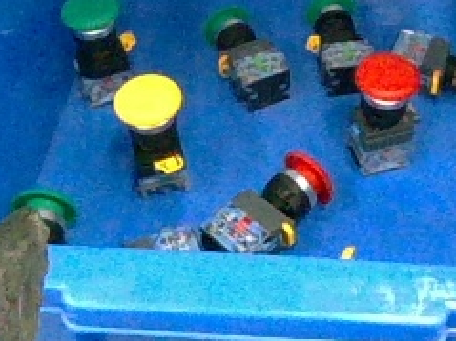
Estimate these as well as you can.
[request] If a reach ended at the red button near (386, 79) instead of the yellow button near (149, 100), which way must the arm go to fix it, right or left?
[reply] Left.
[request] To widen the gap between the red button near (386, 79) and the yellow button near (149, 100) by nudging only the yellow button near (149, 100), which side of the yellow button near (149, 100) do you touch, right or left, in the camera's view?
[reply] Right.
